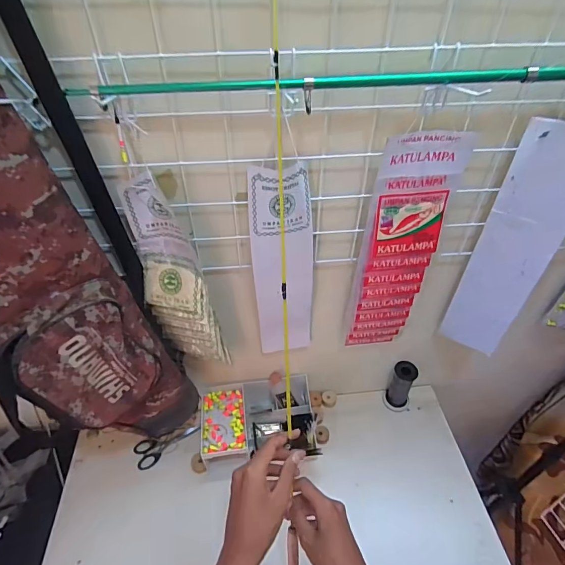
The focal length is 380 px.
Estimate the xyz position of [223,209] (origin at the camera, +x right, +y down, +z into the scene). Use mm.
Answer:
(-83, -103, 526)

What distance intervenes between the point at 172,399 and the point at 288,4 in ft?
2.000

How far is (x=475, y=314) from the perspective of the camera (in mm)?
671

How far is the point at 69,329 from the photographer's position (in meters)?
0.460

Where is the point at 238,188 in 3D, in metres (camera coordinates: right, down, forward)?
(-0.060, -0.127, 0.505)

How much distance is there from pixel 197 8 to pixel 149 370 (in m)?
0.477

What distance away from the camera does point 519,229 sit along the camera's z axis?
1.770 ft

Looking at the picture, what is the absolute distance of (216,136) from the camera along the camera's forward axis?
454 mm

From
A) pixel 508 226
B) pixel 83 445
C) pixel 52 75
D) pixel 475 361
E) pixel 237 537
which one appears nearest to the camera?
pixel 52 75

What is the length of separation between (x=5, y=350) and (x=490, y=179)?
0.662 metres

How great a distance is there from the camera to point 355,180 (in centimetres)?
51.0

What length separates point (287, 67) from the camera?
1.315ft

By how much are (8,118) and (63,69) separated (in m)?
0.072

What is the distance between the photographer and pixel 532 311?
30.72 inches

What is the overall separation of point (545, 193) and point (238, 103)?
16.27 inches

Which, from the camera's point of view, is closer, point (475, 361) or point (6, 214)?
point (6, 214)

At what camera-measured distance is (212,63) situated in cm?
39.6

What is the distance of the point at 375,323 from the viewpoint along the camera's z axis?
0.692 m

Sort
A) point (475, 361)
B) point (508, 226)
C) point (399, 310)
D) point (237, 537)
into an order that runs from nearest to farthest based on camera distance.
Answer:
point (237, 537)
point (508, 226)
point (399, 310)
point (475, 361)

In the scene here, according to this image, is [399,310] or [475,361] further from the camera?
[475,361]

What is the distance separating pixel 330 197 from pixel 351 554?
45.1 cm

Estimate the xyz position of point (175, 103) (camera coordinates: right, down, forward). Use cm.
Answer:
(-12.1, -20.2, 42.2)

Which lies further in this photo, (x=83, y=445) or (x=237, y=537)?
(x=83, y=445)
